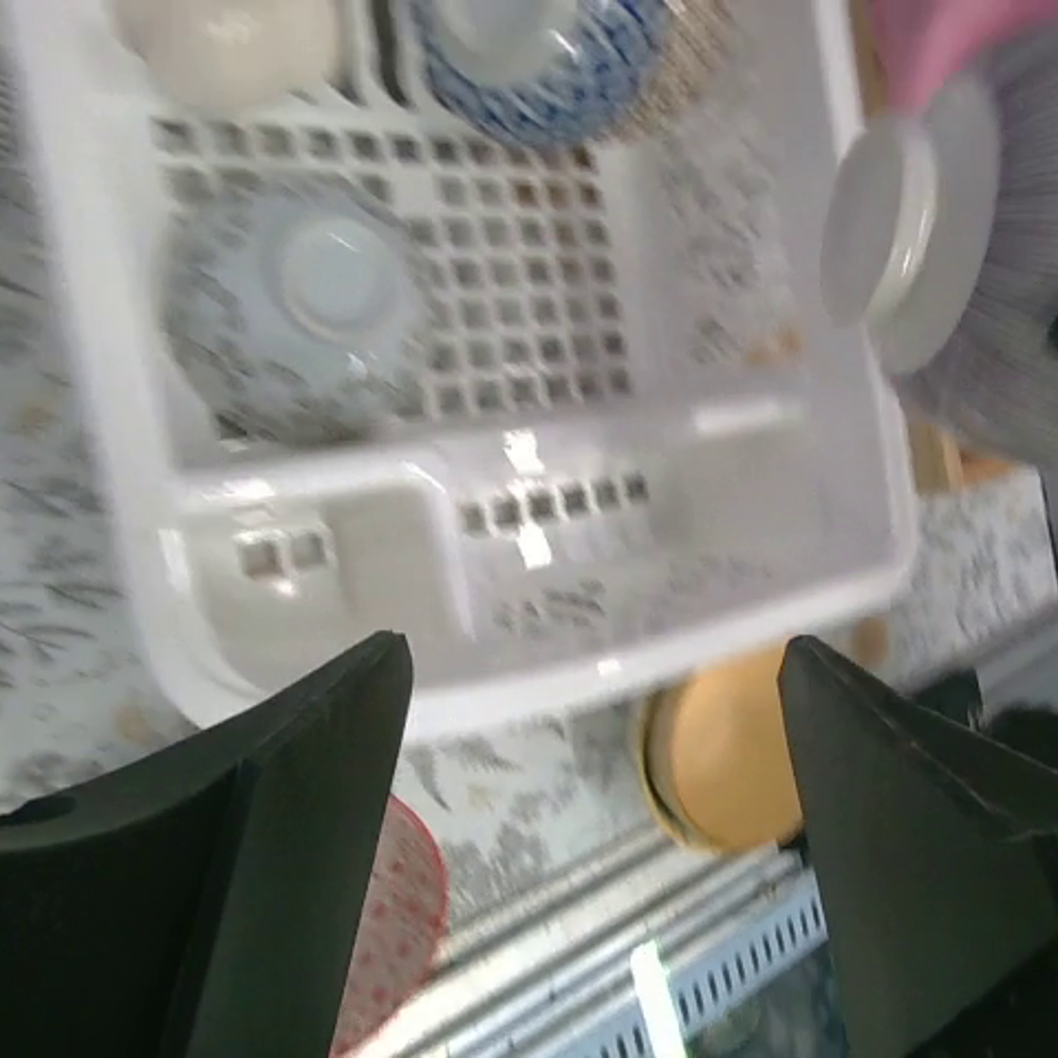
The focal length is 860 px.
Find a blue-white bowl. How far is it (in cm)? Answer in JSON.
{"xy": [536, 71], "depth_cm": 34.9}
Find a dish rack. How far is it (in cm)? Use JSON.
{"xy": [640, 474], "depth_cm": 47.9}
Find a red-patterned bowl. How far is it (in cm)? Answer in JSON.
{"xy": [404, 909], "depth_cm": 34.9}
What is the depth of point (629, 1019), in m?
0.48
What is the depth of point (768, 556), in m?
0.42
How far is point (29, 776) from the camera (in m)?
0.33
